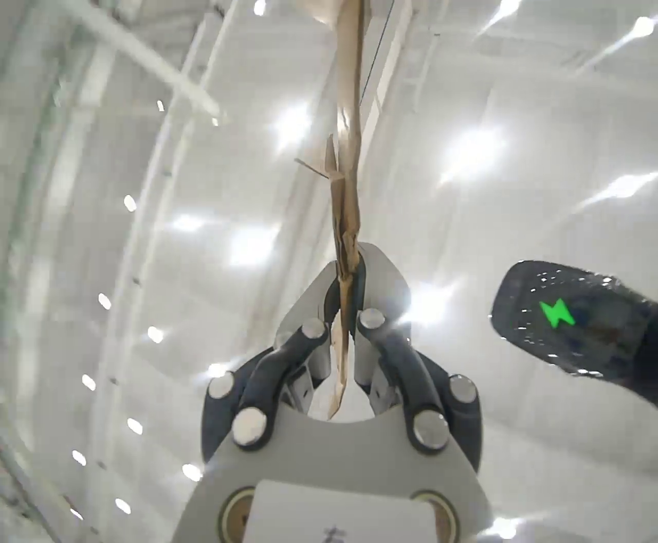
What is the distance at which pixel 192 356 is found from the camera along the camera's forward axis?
3976 millimetres

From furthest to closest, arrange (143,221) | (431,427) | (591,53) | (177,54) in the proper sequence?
1. (143,221)
2. (177,54)
3. (591,53)
4. (431,427)

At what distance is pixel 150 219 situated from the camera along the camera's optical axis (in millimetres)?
4240

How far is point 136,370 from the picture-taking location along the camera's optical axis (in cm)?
415.6

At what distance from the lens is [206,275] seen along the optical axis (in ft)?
13.496

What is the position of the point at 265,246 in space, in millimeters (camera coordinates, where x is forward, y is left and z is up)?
(3867, 1133, 237)

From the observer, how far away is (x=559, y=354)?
1.160 feet

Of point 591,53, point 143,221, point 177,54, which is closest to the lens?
point 591,53

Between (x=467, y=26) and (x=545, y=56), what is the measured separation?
1060mm

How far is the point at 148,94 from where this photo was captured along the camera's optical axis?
3628mm

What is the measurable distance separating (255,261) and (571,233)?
3.997 meters

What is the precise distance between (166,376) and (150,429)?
38.83 inches

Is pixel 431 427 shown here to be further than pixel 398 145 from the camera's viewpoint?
No

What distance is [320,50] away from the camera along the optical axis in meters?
3.340

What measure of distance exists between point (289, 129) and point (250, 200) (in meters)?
1.213

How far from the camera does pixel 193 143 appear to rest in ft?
13.050

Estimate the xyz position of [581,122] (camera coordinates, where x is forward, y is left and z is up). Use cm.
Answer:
(249.8, -259.7, 149.4)

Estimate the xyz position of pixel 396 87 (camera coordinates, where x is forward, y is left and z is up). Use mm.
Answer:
(3492, -826, 2504)

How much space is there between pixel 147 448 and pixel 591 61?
8.282 m

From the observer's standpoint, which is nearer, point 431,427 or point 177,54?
point 431,427

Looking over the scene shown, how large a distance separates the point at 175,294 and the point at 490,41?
595.9 cm

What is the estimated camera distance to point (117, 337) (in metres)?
4.262

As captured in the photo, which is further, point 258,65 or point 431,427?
point 258,65
